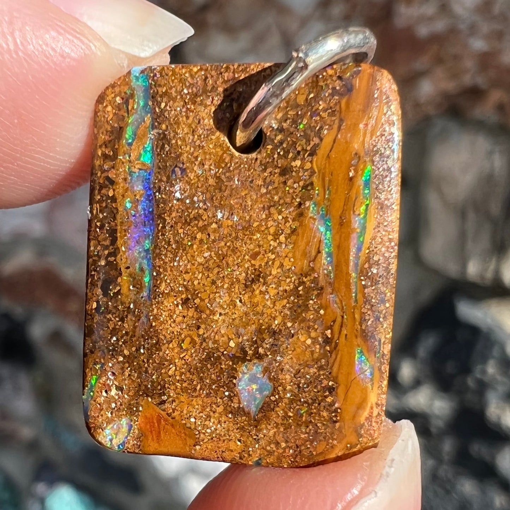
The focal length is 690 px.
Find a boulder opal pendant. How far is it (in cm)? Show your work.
Pixel: (243, 265)
Opposite edges: (224, 458), (261, 67)
Size in the image = √((261 - 224)² + (458 - 67)²) = 393 px
Physical size ≈ 2.6 cm
Depth = focal length · physical size / size in the image = 690 · 2.6 / 393 = 4.6 cm
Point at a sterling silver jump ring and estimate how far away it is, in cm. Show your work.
Pixel: (300, 73)
Opposite edges: (233, 131), (365, 28)
Size in the image = √((365 - 233)² + (131 - 28)²) = 167 px
Physical size ≈ 1.0 cm
Depth = focal length · physical size / size in the image = 690 · 1.0 / 167 = 4.1 cm
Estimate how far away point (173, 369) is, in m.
0.05
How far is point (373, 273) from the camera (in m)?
0.04
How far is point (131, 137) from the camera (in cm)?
4.6
